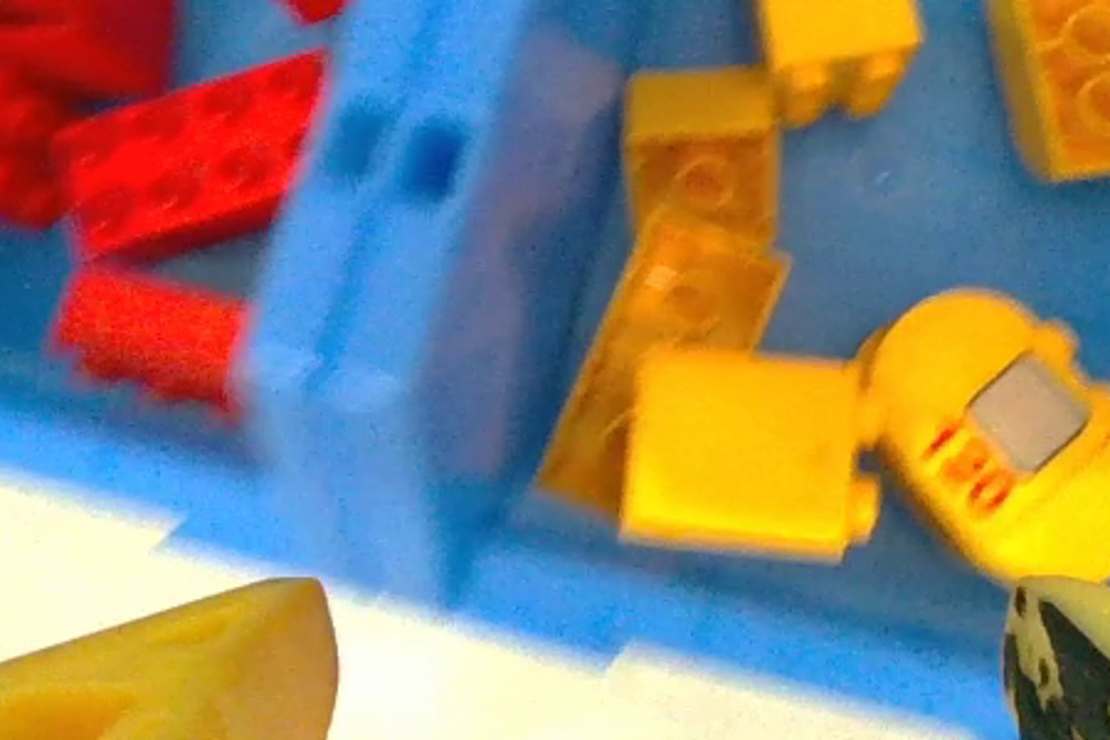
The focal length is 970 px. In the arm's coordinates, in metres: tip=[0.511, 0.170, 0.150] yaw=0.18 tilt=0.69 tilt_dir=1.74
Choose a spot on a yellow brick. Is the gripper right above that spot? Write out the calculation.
Yellow brick: pixel (743, 440)
Where the gripper would land: (661, 568)
Offset right in the picture ≈ 0.015 m
Offset up in the picture ≈ 0.022 m
Picture right, in the arm's axes = (cos(yaw), sin(yaw)) = (cos(0.18), sin(0.18)) = (0.984, 0.179)
Picture up, in the arm's axes = (-sin(yaw), cos(yaw)) = (-0.179, 0.984)
Move = offset right × picture right + offset up × picture up = 0.015 × (0.984, 0.179) + 0.022 × (-0.179, 0.984) = (0.011, 0.024) m
New position = tip + move = (0.511, 0.170) + (0.011, 0.024) = (0.522, 0.194) m
Distance to move = √(0.011² + 0.024²) = 0.026 m
Lined up (within 0.02 m)? 0.026 ≥ 0.02, so no
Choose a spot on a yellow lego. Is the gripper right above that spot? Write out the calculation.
Yellow lego: pixel (1076, 8)
Where the gripper would land: (661, 568)
Offset right in the picture ≈ 0.096 m
Offset up in the picture ≈ 0.118 m
Picture right, in the arm's axes = (cos(yaw), sin(yaw)) = (cos(0.18), sin(0.18)) = (0.984, 0.179)
Picture up, in the arm's axes = (-sin(yaw), cos(yaw)) = (-0.179, 0.984)
Move = offset right × picture right + offset up × picture up = 0.096 × (0.984, 0.179) + 0.118 × (-0.179, 0.984) = (0.073, 0.133) m
New position = tip + move = (0.511, 0.170) + (0.073, 0.133) = (0.584, 0.303) m
Distance to move = √(0.073² + 0.133²) = 0.152 m
Lined up (within 0.02 m)? 0.152 ≥ 0.02, so no
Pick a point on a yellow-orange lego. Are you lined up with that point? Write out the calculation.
Yellow-orange lego: pixel (699, 124)
Where the gripper would land: (661, 568)
Offset right in the picture ≈ 0.010 m
Offset up in the picture ≈ 0.092 m
Picture right, in the arm's axes = (cos(yaw), sin(yaw)) = (cos(0.18), sin(0.18)) = (0.984, 0.179)
Picture up, in the arm's axes = (-sin(yaw), cos(yaw)) = (-0.179, 0.984)
Move = offset right × picture right + offset up × picture up = 0.010 × (0.984, 0.179) + 0.092 × (-0.179, 0.984) = (-0.007, 0.092) m
New position = tip + move = (0.511, 0.170) + (-0.007, 0.092) = (0.504, 0.262) m
Distance to move = √((-0.007)² + 0.092²) = 0.092 m
Lined up (within 0.02 m)? 0.092 ≥ 0.02, so no
